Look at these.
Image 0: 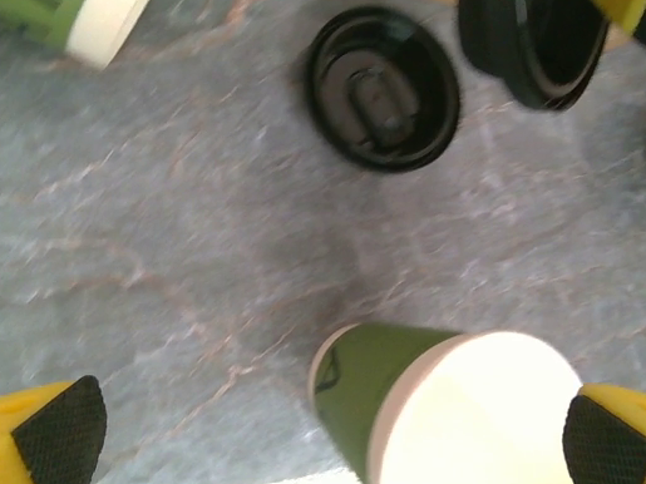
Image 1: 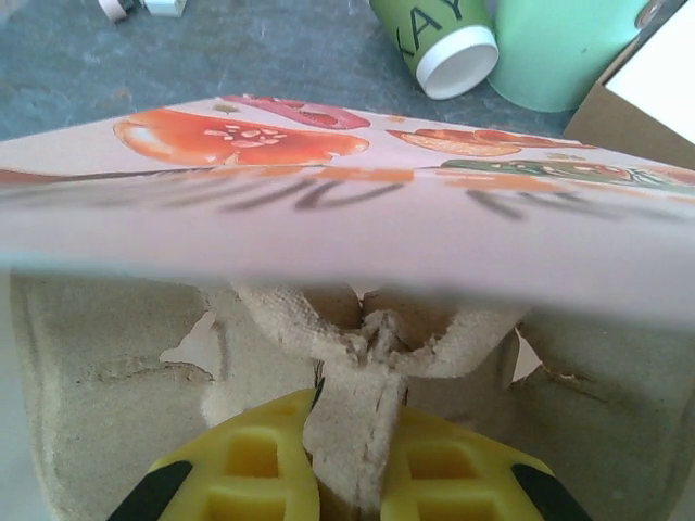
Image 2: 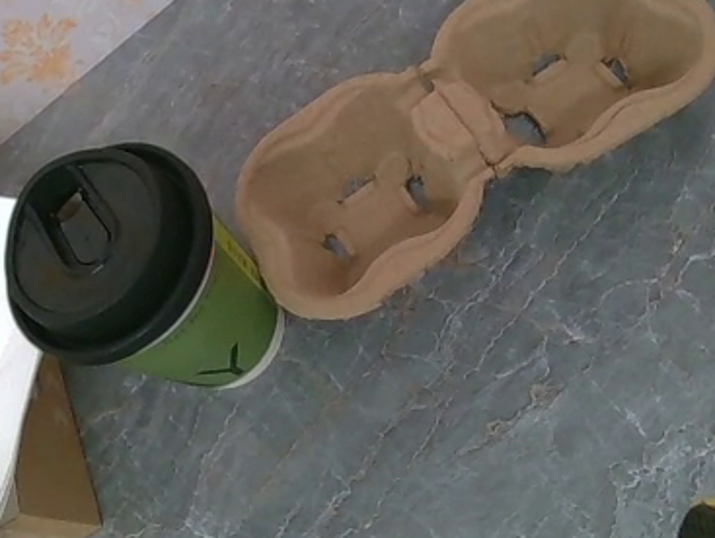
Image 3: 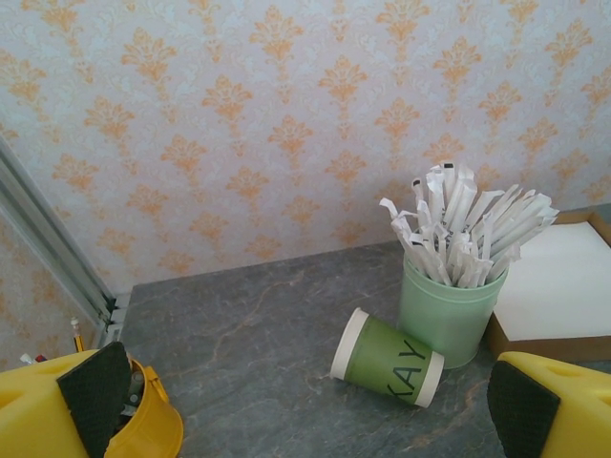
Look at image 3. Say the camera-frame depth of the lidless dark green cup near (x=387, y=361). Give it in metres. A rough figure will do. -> Approximately 0.41 metres
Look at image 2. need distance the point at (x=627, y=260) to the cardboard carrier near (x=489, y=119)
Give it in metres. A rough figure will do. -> Approximately 0.08 metres
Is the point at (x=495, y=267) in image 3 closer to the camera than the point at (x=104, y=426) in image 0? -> No
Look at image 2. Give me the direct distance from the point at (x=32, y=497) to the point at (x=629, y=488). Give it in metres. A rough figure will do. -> Approximately 0.25 metres
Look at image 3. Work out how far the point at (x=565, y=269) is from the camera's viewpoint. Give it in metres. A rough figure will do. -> Approximately 0.50 metres
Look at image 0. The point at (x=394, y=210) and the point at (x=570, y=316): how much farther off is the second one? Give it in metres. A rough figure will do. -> Approximately 0.05 metres
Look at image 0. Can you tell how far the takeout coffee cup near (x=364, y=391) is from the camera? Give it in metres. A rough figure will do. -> Approximately 0.19 metres
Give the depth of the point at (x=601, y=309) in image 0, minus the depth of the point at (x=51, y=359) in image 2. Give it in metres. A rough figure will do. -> -0.06 metres
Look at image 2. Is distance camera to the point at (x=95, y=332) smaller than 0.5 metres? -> Yes
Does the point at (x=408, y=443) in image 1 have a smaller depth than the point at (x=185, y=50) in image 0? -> Yes
